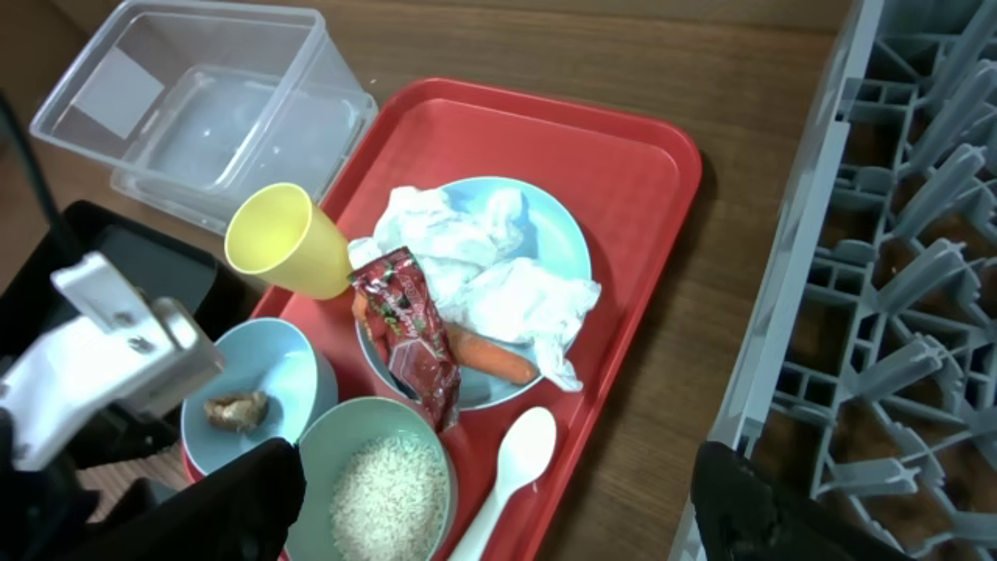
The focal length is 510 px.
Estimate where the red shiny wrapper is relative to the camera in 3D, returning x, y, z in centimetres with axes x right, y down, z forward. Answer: (-6.0, 3.5, 35.5)
